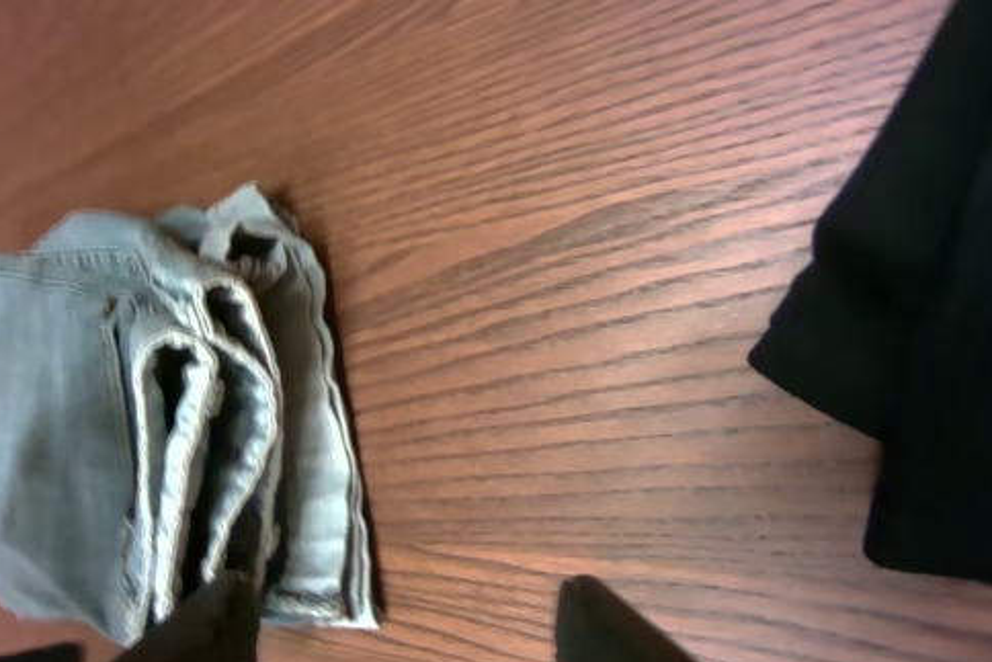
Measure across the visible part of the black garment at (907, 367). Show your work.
Actual size ≈ 12.0 cm
Opposite edges: (907, 89), (907, 568)
Size in pixels = 568 − 89 = 479 px
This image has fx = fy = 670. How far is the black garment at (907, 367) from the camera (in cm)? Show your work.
Distance from the camera = focal length × actual size / size in pixels = 670 × 12.0 / 479 = 16.8 cm
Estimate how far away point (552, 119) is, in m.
0.22
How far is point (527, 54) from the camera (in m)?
0.22
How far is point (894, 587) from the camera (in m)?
0.18
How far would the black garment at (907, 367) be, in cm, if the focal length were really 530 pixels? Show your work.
Distance from the camera = focal length × actual size / size in pixels = 530 × 12.0 / 479 = 13.3 cm
